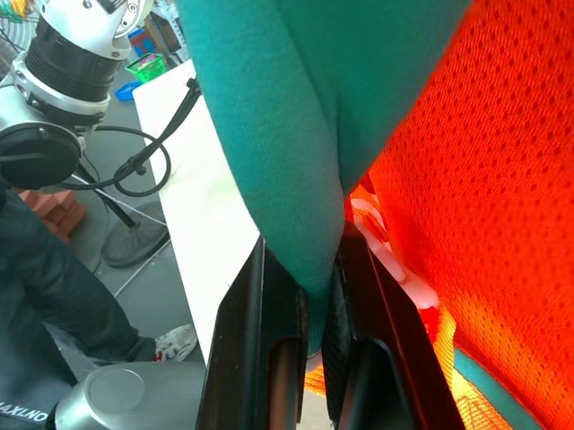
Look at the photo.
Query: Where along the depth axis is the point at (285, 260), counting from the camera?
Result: It's roughly 6.4 cm from the lens.
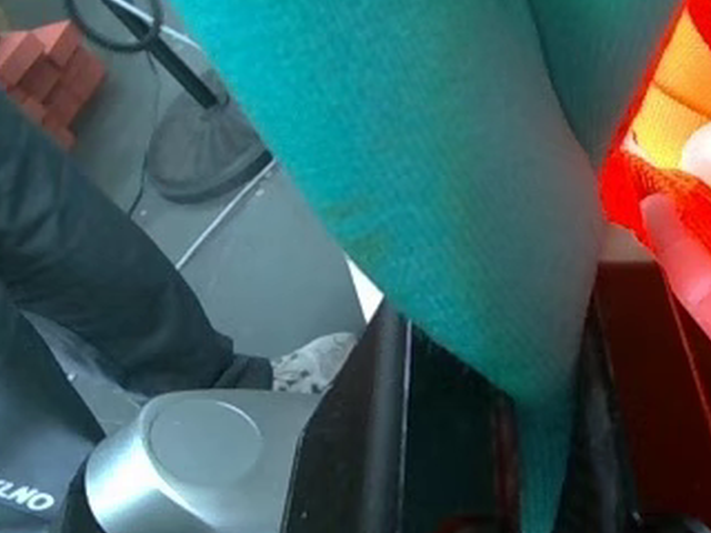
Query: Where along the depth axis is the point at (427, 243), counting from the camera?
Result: It's roughly 6.1 cm from the lens.
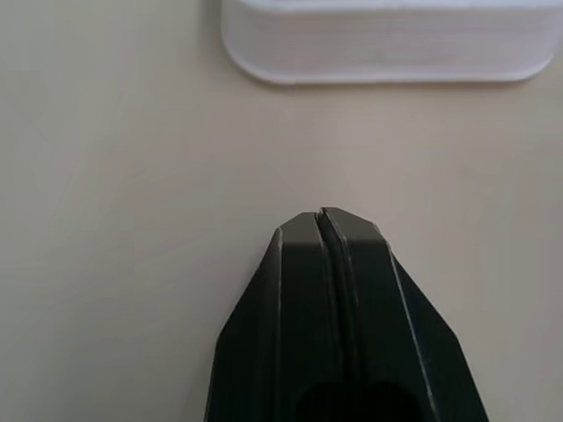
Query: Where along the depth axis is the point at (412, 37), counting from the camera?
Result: It's roughly 10.4 cm from the lens.
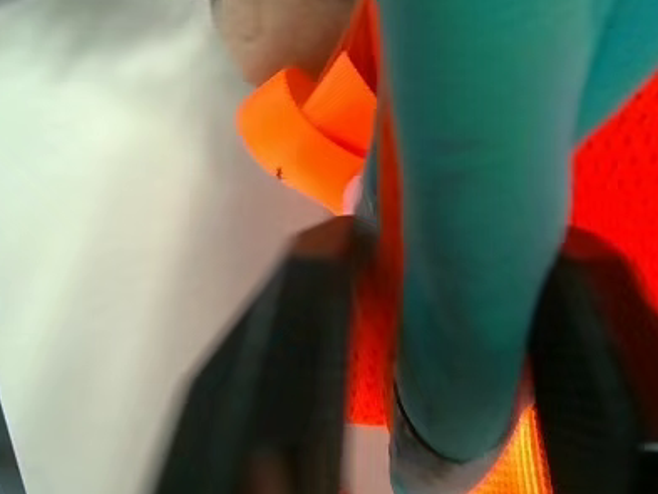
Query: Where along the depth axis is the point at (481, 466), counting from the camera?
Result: It's roughly 9.1 cm from the lens.
